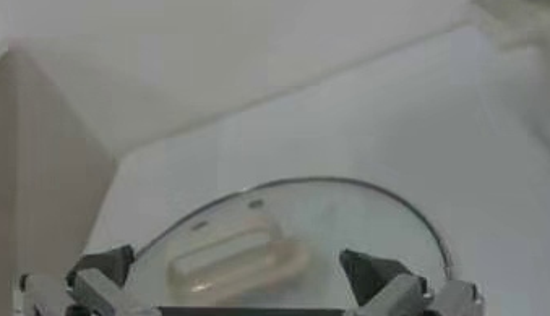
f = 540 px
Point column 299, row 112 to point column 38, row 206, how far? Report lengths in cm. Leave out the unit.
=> 41.0
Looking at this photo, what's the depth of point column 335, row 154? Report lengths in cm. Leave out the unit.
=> 51.6
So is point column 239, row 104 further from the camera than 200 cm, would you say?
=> Nope.
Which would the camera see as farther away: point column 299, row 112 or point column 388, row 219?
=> point column 299, row 112
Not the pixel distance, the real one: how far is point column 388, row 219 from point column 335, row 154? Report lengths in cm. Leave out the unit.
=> 11.8
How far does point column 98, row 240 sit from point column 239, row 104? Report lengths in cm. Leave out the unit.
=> 25.1
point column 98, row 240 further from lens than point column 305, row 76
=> Nope.
